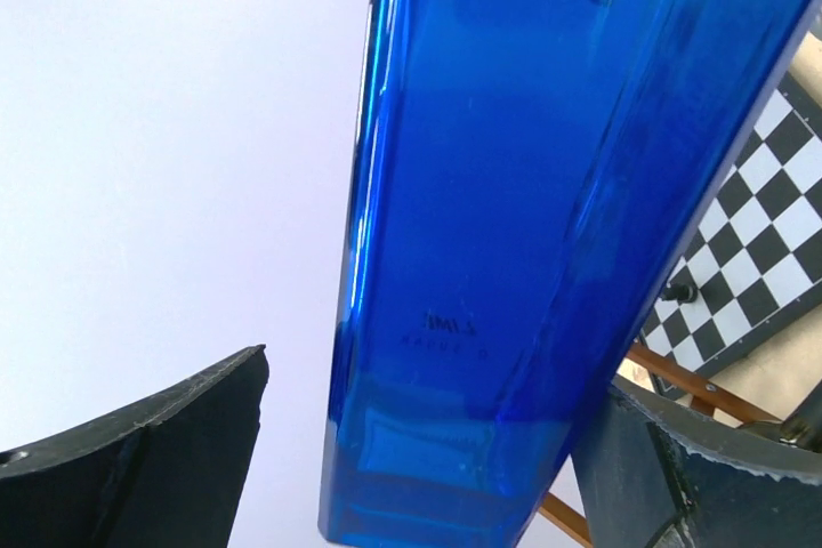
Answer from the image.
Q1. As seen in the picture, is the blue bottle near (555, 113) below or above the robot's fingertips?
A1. above

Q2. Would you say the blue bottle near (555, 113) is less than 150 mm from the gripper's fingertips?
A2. yes

